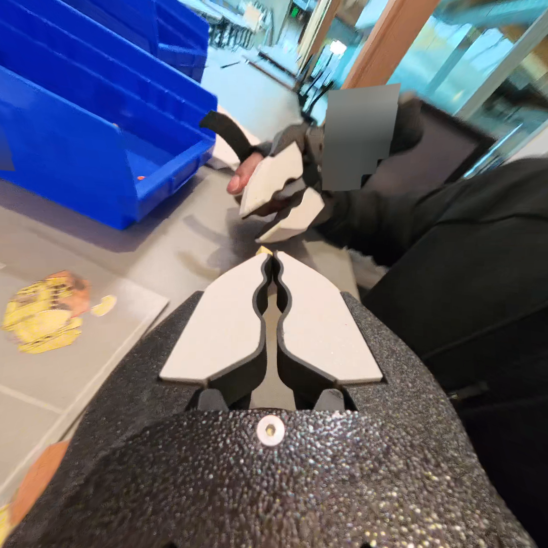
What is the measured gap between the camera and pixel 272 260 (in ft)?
0.40

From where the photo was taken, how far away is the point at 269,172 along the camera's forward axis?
7.29 inches

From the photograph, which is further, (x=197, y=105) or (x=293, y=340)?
(x=197, y=105)

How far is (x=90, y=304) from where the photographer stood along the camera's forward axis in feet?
0.56

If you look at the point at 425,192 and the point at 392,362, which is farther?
the point at 425,192

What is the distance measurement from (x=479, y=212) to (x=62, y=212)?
0.45 m

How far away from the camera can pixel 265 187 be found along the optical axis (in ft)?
0.59

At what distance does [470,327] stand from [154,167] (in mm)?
416

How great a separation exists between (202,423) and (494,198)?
37.2cm

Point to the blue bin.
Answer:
(133, 148)

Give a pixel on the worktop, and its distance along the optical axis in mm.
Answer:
(148, 252), 226 mm

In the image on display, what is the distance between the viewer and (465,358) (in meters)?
0.22

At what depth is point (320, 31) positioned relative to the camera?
13.474ft

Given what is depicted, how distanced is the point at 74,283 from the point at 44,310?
0.088ft

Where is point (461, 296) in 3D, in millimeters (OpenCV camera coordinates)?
(199, 23, 244)

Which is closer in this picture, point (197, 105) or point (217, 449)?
point (217, 449)

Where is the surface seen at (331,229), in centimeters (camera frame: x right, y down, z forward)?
(9.9, -7.6, 39.4)

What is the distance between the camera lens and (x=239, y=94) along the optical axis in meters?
1.06

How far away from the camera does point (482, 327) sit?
21.7 cm
